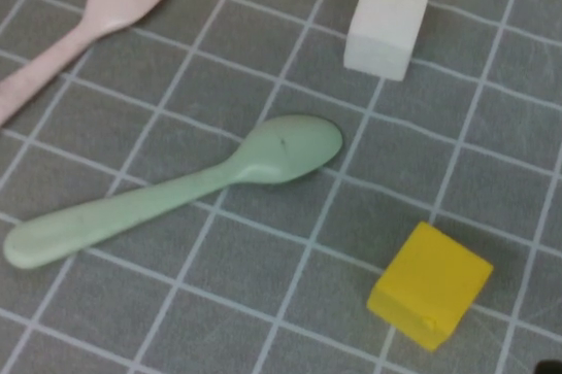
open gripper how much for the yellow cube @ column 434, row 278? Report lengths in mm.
34 millimeters

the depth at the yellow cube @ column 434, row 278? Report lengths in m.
0.248 meters

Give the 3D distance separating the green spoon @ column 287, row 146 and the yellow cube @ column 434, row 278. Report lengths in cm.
9.6 centimeters

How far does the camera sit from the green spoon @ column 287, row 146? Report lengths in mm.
292 millimeters

